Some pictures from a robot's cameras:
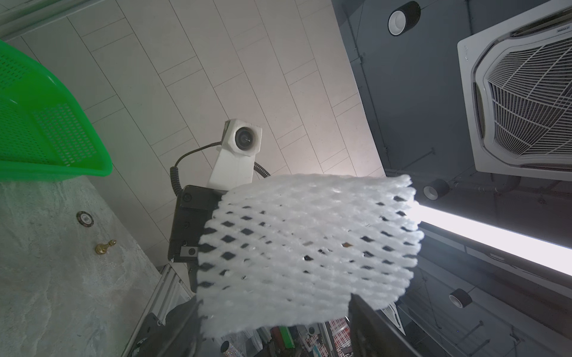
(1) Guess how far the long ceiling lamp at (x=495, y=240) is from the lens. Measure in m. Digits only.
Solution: 0.506
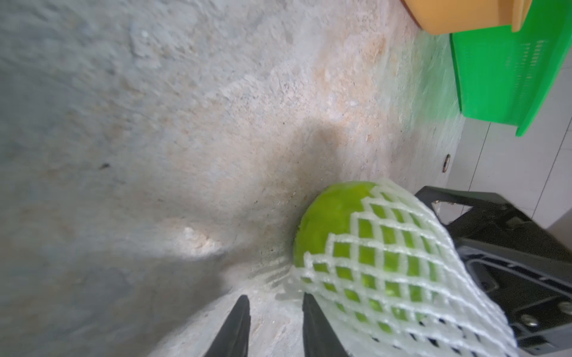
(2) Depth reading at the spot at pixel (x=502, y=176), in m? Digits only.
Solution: 0.502
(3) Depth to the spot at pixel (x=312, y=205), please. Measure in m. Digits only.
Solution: 0.116
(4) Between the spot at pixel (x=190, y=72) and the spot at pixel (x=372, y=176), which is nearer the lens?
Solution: spot at pixel (x=190, y=72)
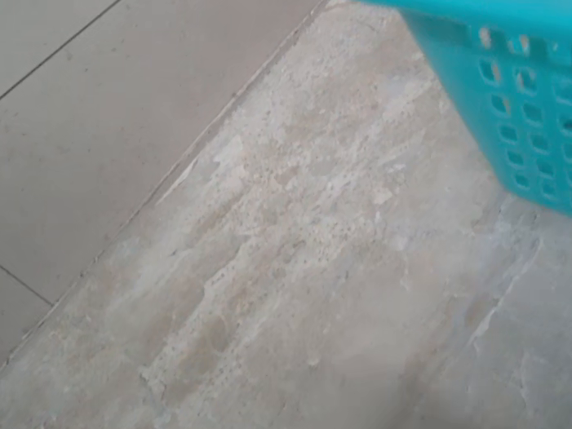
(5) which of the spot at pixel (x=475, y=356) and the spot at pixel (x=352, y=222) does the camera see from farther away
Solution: spot at pixel (x=352, y=222)
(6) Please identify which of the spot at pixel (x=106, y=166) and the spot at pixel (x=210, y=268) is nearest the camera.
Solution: spot at pixel (x=210, y=268)
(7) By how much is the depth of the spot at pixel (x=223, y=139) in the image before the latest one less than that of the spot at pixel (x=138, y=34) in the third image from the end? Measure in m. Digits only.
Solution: 0.482
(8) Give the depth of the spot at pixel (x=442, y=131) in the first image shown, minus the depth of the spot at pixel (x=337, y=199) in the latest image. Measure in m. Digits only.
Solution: 1.895
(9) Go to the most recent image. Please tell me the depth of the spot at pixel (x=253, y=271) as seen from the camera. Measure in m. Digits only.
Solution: 0.222
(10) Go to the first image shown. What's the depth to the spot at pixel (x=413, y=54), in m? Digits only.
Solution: 2.029
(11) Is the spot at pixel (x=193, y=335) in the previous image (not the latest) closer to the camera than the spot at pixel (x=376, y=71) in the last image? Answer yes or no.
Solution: Yes
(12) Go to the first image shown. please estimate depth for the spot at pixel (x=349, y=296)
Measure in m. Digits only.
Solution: 0.103
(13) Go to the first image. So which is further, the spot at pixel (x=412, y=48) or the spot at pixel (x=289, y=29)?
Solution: spot at pixel (x=412, y=48)
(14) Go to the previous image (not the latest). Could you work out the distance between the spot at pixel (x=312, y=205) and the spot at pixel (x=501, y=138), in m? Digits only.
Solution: 0.674
